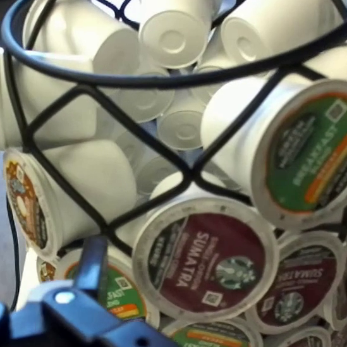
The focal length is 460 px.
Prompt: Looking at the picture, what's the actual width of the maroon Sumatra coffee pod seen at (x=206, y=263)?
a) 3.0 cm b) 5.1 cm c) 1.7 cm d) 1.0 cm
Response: b)

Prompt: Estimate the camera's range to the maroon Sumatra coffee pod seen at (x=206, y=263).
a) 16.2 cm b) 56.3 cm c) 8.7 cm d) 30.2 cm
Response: a)

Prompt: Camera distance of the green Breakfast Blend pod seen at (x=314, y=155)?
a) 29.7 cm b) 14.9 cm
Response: b)

